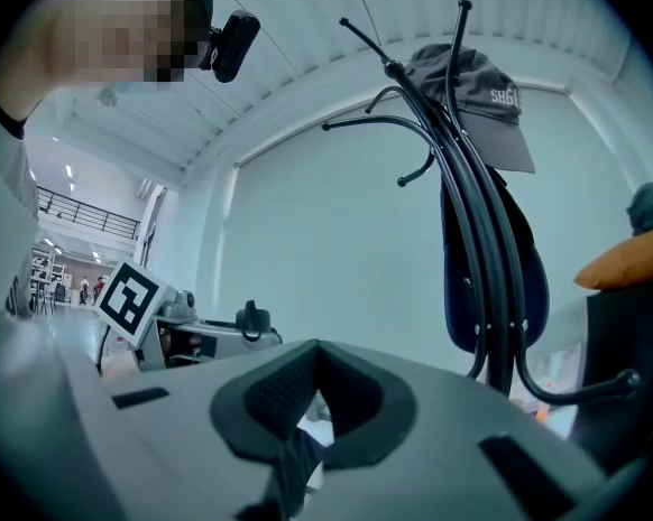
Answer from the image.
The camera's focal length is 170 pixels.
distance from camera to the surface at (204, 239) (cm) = 131.2
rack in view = Yes.
